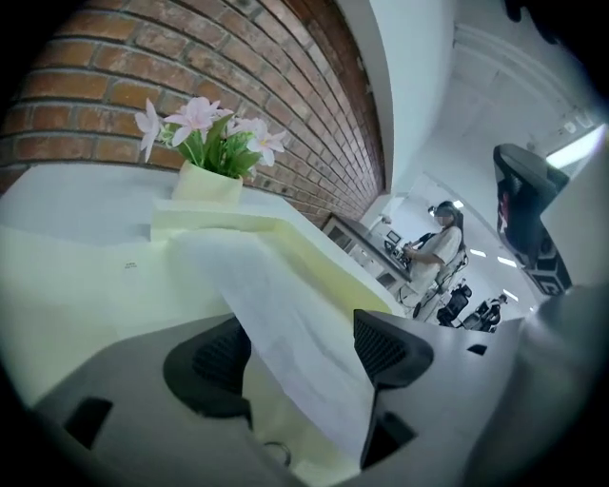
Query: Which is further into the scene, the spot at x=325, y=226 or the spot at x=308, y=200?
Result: spot at x=325, y=226
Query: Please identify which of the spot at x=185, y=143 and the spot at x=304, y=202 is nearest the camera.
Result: spot at x=185, y=143
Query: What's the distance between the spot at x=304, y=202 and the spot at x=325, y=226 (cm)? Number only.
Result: 49.3
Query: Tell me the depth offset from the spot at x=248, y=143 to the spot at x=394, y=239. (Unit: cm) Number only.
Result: 240.3
